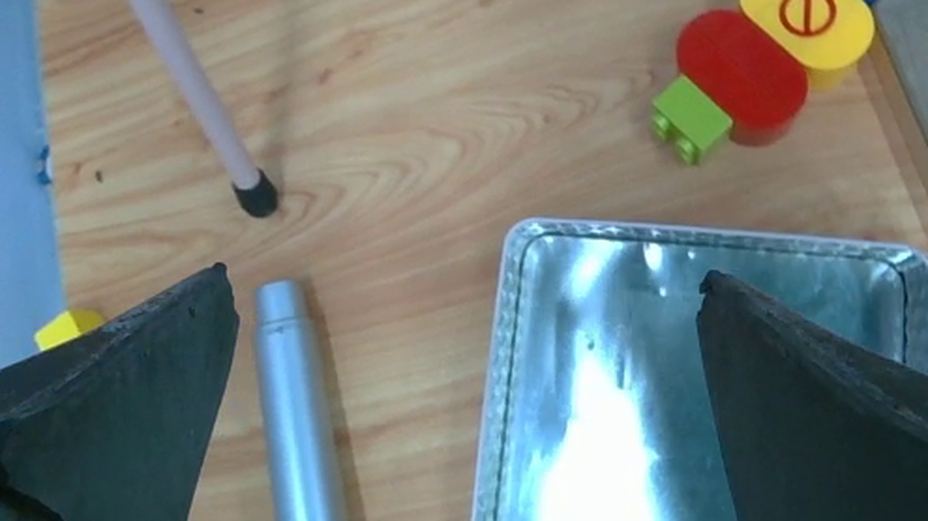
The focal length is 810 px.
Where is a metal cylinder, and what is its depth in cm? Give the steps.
Position in the image: (302, 478)
Endpoints: (271, 466), (337, 456)
Size in the image = sqrt((337 - 271)^2 + (466 - 456)^2) = 67 px
Physical size ≈ 3.1 cm
Depth = focal length * physical size / size in the image = 810 * 3.1 / 67 = 37.5 cm
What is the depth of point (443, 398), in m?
0.393
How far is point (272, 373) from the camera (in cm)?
38.4
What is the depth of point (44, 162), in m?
0.502
